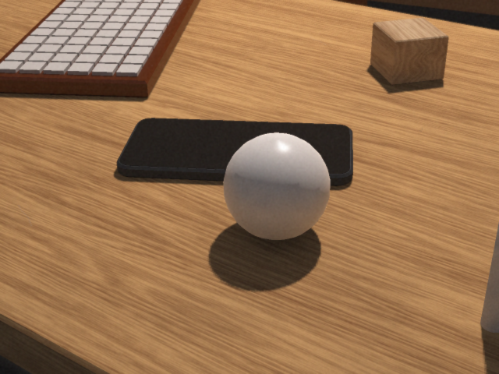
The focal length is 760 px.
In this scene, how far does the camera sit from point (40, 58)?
598mm

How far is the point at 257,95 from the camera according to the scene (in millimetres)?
573

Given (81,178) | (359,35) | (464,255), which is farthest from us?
(359,35)

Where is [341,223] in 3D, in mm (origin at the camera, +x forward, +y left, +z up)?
(423, -51, -20)

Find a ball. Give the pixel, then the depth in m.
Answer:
(277, 186), 0.375 m

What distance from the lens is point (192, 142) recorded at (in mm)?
491

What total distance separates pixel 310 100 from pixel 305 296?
0.750 feet

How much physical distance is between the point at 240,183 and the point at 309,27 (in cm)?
35.6

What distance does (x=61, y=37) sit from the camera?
639 millimetres

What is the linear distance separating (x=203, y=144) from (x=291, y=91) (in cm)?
11.7

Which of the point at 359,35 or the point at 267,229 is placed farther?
the point at 359,35

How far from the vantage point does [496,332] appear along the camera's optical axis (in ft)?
1.131

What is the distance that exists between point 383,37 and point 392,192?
18.3cm

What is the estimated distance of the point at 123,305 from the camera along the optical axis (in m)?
0.366

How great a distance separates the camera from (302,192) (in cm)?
37.8

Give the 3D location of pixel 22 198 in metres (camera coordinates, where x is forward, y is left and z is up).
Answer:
(0.451, 0.135, -0.007)

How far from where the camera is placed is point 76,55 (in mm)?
605

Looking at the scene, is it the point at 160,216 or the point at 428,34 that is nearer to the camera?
the point at 160,216
